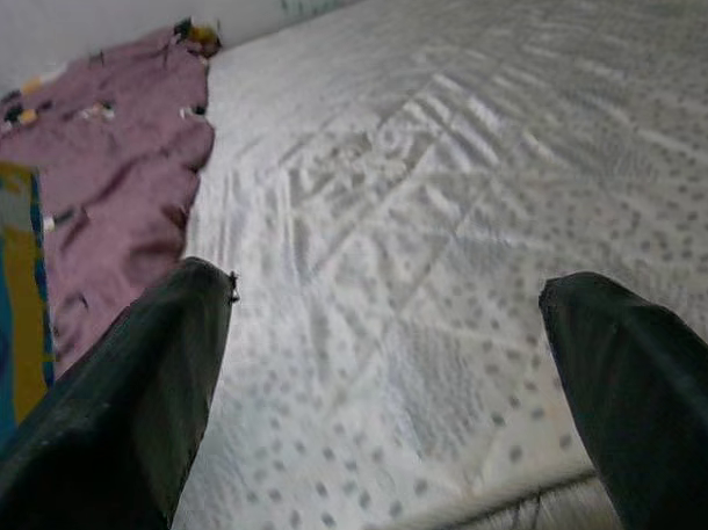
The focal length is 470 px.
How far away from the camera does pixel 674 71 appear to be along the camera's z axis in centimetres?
51.2

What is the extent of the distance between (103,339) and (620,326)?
7.9cm

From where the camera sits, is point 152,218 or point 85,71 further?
point 85,71

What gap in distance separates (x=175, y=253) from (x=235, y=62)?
81.0 centimetres

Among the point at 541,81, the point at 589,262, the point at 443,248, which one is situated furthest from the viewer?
the point at 541,81

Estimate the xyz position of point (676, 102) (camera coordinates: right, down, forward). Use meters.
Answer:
(0.317, -0.160, 0.463)

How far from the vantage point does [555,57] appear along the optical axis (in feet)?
2.07

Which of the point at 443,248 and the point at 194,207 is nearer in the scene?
the point at 443,248

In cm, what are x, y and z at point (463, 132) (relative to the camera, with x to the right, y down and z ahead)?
(12.6, -15.1, 53.9)

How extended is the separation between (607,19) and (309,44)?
2.053 ft

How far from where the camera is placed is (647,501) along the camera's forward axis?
0.07 metres

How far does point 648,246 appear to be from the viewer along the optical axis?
1.093ft

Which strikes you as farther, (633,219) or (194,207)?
(194,207)

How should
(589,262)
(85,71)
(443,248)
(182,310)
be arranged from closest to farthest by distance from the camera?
(182,310)
(589,262)
(443,248)
(85,71)

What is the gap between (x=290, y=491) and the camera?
271mm

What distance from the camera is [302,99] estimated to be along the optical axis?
793 mm

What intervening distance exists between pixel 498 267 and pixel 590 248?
6.7 centimetres

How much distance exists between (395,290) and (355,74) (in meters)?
0.56

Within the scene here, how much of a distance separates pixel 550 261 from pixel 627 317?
29.2cm

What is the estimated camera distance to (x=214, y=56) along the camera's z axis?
1.26m

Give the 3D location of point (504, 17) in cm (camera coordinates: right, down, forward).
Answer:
(26.4, -43.5, 82.6)

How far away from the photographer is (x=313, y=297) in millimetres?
396

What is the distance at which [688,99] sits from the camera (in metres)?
0.46
